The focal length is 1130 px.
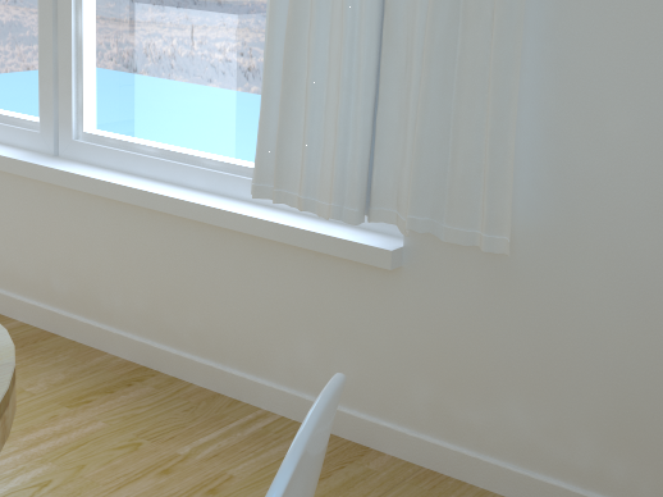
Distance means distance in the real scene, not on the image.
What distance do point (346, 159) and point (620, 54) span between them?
0.70 meters

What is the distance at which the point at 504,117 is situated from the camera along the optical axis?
243 centimetres

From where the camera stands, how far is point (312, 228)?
2.91 metres

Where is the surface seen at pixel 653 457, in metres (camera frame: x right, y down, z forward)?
(0.70, 0.46, 2.48)

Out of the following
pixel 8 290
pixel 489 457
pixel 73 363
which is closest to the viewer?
pixel 489 457

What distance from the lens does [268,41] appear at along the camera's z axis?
9.16 ft

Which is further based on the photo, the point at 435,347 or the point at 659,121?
the point at 435,347

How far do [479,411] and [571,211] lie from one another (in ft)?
1.86

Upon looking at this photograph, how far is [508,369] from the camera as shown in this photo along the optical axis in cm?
266

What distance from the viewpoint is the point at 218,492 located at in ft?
9.01

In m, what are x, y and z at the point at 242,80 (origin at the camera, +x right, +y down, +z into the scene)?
(-0.24, -0.46, 3.12)

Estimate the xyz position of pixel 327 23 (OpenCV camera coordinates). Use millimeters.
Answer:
(-12, -531, 2660)

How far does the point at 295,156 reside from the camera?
279cm

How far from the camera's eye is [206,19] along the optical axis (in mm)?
3160

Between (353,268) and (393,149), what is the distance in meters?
0.39

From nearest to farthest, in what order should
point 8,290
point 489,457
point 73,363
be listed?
point 489,457 → point 73,363 → point 8,290

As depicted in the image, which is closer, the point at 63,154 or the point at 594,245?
the point at 594,245

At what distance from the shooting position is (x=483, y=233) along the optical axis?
99.1 inches

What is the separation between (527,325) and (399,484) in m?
0.51

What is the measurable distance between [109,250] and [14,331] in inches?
18.9

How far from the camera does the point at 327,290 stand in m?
2.96

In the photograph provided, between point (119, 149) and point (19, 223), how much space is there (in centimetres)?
48

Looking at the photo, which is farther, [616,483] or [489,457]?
[489,457]
